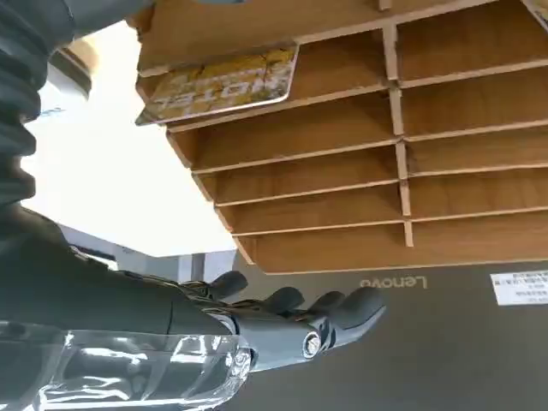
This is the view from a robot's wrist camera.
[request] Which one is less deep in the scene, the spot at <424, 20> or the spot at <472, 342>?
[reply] spot at <424, 20>
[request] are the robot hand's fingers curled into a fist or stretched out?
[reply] they're stretched out, not closed into a fist.
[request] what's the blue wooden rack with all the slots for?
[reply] the rack is actually brown, not blue, and it looks like it's for holding flat things like cards.
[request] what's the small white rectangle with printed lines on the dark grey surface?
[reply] it looks like a printed sticker or label.
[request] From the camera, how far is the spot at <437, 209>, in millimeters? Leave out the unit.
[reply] 190
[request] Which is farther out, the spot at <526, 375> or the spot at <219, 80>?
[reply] spot at <526, 375>
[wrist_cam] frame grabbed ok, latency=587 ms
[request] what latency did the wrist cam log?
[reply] 587 ms
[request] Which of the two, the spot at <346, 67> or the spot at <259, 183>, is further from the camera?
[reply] spot at <259, 183>
